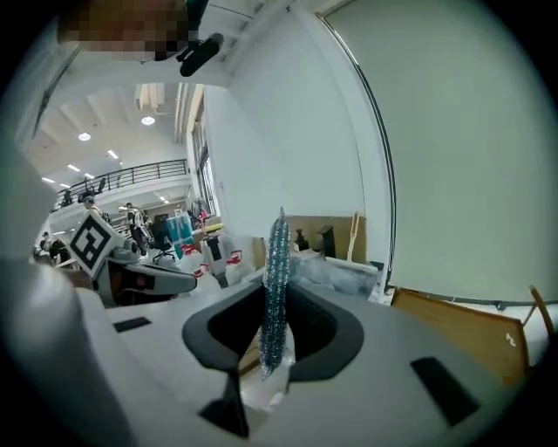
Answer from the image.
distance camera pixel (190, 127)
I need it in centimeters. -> Pixel (190, 127) lies at roughly 432.8cm from the camera.
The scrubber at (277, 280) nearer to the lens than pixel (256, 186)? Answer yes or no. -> yes
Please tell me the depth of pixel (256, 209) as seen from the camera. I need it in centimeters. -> Pixel (256, 209) appears at a camera distance of 131.8cm.
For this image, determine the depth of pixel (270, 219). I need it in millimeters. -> Relative to the camera, pixel (270, 219) sits at a depth of 1170mm.
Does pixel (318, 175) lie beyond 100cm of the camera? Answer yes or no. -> no
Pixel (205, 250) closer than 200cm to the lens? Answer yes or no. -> yes
